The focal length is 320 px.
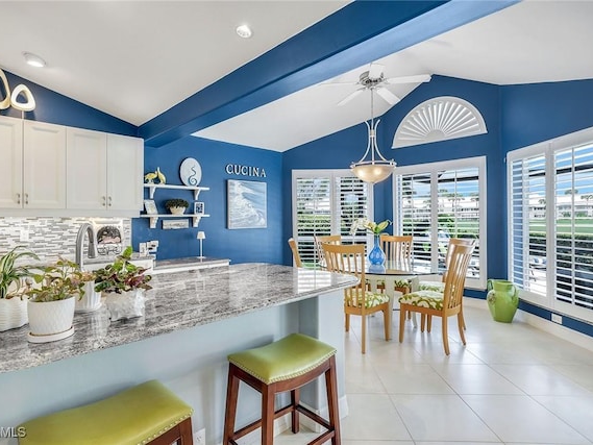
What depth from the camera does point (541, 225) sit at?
3.83 meters

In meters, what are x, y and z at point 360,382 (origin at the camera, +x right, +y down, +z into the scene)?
(0.52, 1.31, 2.63)

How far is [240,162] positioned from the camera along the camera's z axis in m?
5.27

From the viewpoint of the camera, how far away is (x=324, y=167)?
5865 mm

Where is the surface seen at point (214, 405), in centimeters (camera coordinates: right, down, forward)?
(-45, 100, 173)

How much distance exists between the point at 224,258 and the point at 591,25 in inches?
170

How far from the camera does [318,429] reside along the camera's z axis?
203 centimetres

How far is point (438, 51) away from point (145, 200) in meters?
4.05

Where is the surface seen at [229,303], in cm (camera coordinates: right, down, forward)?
(-31, 38, 148)

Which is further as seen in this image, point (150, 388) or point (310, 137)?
point (310, 137)

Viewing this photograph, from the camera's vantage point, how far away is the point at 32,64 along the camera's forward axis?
2.85 metres

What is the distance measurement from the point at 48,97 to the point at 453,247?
15.1 feet

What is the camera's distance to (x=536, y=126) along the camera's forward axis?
3.95 m

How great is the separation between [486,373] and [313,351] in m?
1.99

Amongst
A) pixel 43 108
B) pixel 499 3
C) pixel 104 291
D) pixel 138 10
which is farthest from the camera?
pixel 43 108

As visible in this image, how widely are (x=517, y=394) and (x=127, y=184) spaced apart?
430 cm

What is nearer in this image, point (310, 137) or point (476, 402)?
point (476, 402)

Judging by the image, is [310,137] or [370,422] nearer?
[370,422]

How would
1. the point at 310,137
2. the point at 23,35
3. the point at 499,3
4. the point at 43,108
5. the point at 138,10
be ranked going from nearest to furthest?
the point at 499,3 < the point at 138,10 < the point at 23,35 < the point at 43,108 < the point at 310,137

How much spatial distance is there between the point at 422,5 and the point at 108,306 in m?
1.99

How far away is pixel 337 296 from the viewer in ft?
6.97

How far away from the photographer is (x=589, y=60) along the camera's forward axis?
9.58 feet

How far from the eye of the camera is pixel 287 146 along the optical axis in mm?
5767
